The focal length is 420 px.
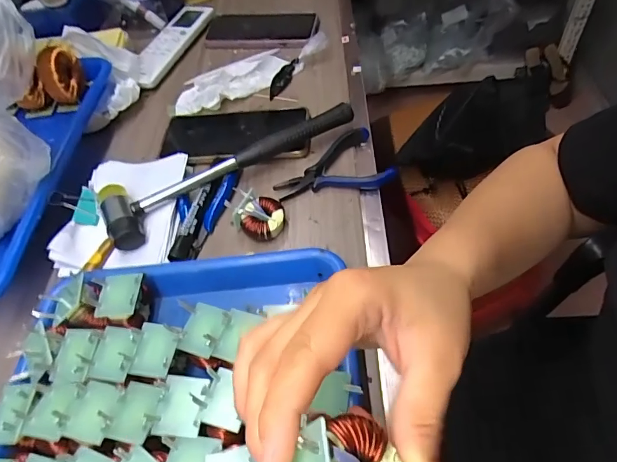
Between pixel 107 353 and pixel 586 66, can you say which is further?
pixel 586 66

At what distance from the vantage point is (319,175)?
42.9 cm

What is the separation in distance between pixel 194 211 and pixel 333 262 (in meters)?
0.149

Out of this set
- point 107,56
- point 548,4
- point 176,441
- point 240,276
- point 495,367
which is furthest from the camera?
point 548,4

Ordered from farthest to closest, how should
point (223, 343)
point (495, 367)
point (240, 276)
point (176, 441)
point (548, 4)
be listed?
1. point (548, 4)
2. point (495, 367)
3. point (240, 276)
4. point (223, 343)
5. point (176, 441)

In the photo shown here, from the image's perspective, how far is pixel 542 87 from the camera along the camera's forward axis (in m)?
0.662

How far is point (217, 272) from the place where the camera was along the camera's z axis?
36.0 cm

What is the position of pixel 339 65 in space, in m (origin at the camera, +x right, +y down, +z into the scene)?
(0.041, -0.220, 0.558)

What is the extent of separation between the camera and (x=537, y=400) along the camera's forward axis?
1.301 feet

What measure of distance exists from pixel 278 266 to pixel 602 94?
4.649 feet

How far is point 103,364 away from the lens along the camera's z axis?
30.2cm

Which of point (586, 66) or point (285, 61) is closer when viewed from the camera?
point (285, 61)

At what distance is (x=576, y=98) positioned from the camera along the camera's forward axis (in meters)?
1.358

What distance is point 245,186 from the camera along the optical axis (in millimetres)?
446

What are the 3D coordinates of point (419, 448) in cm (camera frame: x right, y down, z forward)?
(4.1, 8.0, 15.2)

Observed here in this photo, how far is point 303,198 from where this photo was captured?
424mm

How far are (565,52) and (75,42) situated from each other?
1468 mm

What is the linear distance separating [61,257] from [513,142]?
68.5 cm

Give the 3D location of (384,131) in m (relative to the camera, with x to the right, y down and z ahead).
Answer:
(0.137, -0.180, 0.755)

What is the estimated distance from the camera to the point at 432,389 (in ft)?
0.544

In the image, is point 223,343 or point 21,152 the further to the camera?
point 21,152

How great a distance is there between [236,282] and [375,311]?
0.216 m

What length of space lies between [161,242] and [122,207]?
0.050 metres
